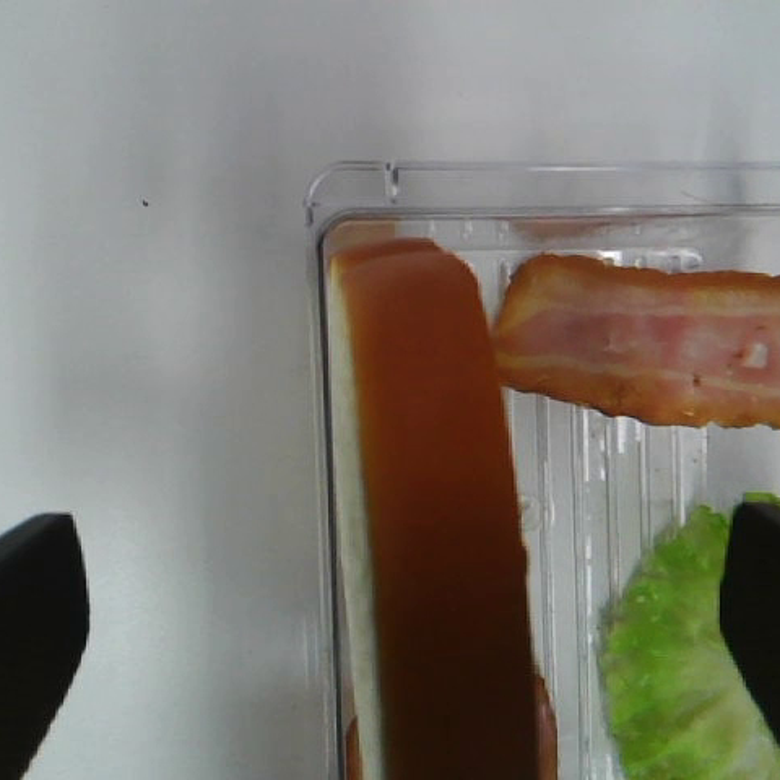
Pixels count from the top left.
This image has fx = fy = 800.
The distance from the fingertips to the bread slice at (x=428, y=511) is 3.1 centimetres.
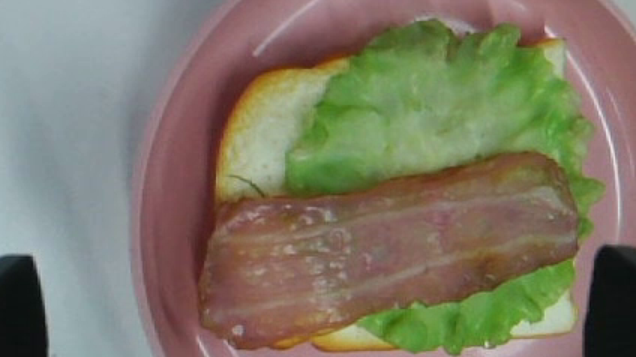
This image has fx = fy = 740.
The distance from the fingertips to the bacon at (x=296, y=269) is 12.4 centimetres.
